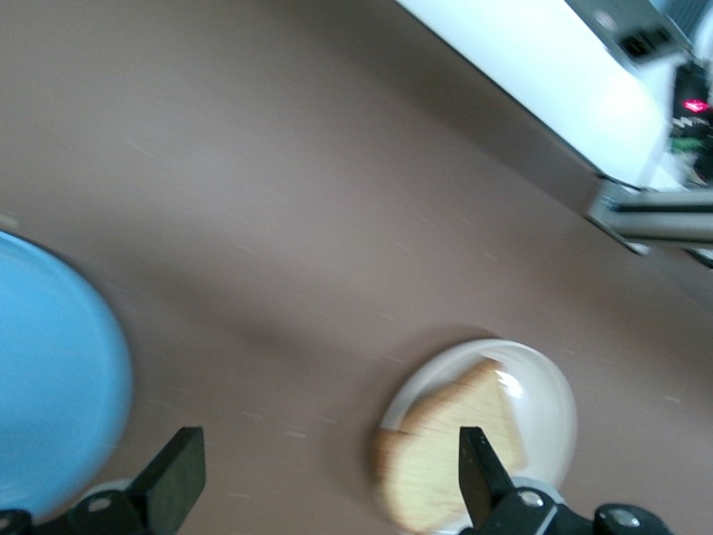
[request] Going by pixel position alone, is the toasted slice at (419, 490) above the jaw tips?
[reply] No.
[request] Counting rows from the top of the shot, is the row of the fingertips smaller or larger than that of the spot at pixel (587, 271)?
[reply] Larger.
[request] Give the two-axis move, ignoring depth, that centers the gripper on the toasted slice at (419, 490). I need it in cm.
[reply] Right 6.1 centimetres, down 14.4 centimetres.
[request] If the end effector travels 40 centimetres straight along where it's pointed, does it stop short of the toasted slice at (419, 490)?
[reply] No.
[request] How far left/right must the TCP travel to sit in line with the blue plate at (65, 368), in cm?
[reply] Left 18.4 centimetres.
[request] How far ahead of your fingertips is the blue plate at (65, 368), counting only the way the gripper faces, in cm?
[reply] 11.6 centimetres.
